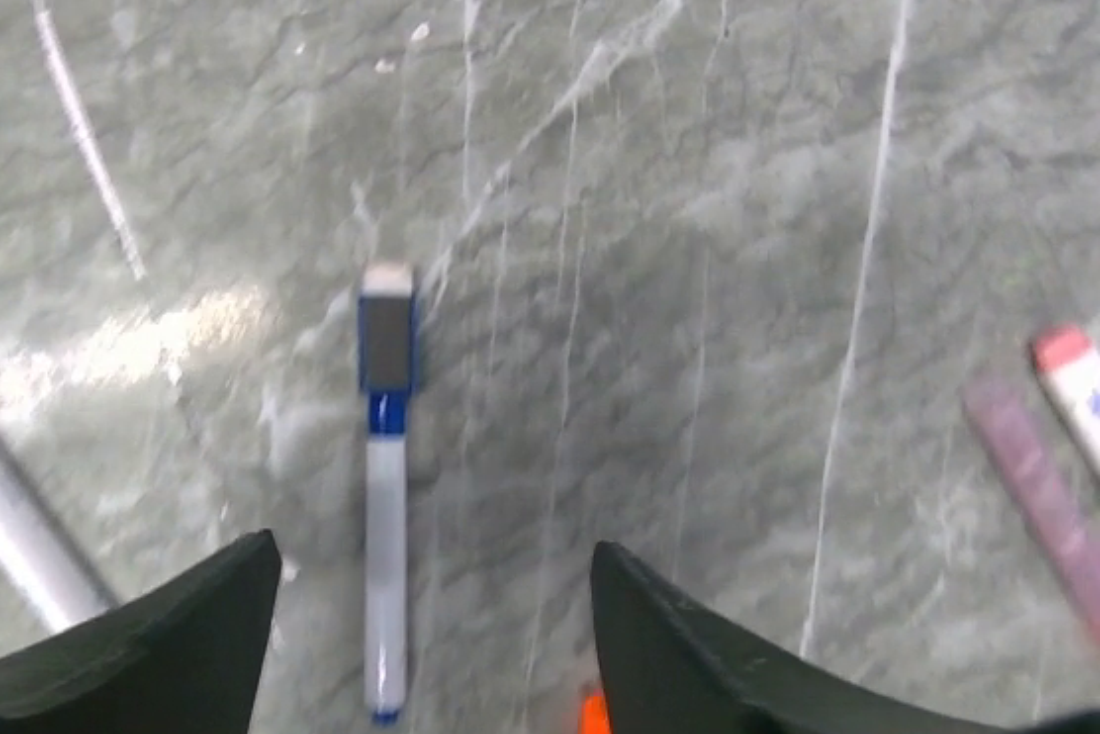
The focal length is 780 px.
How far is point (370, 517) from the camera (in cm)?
18.7
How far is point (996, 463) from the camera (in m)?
0.210
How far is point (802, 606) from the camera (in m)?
0.209
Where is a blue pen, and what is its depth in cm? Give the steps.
Position in the image: (384, 305)
Opposite edges: (386, 264), (386, 725)
Size in pixels = 725 - 264 = 461 px
True size: about 11.1 cm
Depth = focal length * true size / size in pixels = 780 * 11.1 / 461 = 18.8 cm
